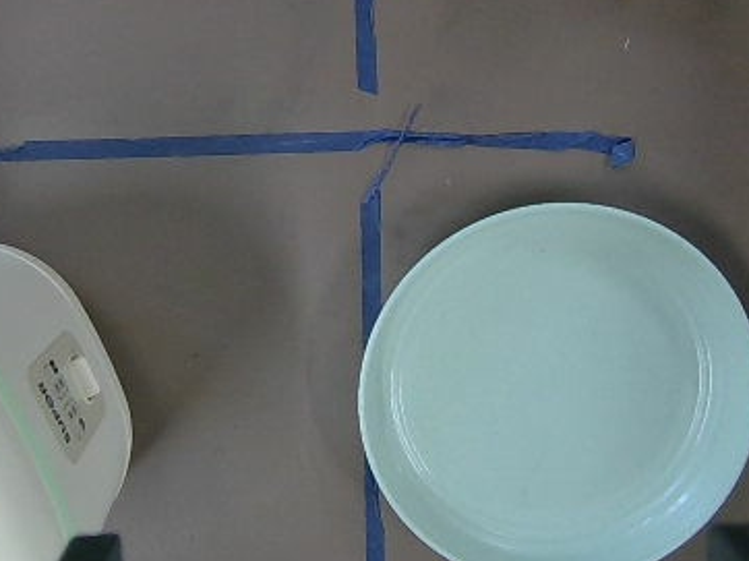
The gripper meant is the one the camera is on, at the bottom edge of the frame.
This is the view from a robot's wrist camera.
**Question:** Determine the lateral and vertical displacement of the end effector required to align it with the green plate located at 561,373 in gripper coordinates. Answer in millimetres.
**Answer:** right: 102 mm / down: 60 mm

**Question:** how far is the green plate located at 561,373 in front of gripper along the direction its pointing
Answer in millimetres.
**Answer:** 327 mm

